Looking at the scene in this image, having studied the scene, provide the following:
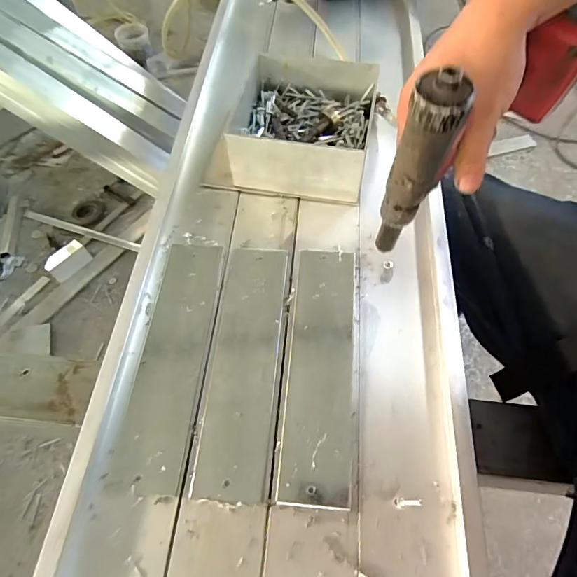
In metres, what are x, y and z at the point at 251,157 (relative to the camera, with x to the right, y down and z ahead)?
(-0.040, -0.142, 0.458)

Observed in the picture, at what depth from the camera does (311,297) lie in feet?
1.41

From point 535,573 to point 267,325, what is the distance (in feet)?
2.30

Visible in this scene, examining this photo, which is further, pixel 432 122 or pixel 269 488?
pixel 269 488

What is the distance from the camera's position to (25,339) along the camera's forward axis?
3.116 ft

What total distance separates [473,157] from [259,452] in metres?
0.29

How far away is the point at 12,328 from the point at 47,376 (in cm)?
63.0

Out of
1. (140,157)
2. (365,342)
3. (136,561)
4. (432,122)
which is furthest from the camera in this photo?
(140,157)

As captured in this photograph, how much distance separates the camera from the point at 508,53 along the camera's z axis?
0.946ft

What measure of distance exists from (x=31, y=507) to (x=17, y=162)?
3.226ft

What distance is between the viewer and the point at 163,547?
0.33 meters

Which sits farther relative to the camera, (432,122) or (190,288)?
(190,288)

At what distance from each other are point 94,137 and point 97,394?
827 millimetres

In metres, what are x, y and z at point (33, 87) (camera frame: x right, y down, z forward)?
(-0.563, -0.444, 0.938)

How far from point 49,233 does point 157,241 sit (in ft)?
2.88

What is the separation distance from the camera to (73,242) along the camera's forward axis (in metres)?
1.10

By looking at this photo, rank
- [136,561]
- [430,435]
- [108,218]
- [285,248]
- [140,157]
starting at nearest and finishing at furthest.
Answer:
[136,561] < [430,435] < [285,248] < [140,157] < [108,218]

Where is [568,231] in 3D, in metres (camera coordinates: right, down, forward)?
(0.290, -0.059, 0.439)

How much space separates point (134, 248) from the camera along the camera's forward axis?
113.3cm

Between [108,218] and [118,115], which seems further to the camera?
[108,218]

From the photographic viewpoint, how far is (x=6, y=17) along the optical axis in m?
0.94

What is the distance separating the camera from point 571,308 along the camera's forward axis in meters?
0.41

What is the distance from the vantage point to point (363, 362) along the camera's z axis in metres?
0.40
